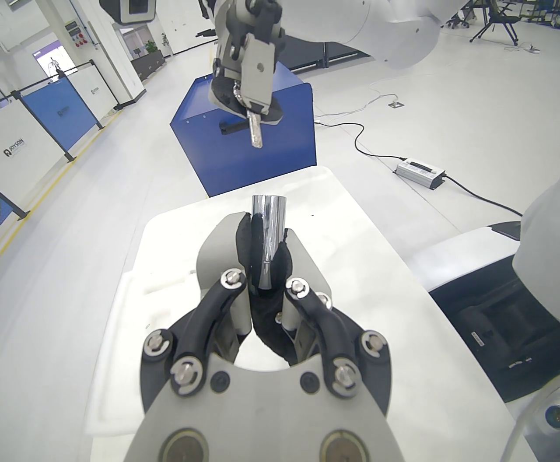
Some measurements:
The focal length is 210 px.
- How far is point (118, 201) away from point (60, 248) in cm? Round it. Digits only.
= 63
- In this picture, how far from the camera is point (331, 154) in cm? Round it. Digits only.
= 178
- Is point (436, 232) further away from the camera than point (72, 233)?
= No
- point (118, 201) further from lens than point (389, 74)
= No
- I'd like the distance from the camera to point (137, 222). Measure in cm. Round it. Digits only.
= 171
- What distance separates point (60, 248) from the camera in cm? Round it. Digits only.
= 175
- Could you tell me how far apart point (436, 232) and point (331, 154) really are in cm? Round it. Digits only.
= 104
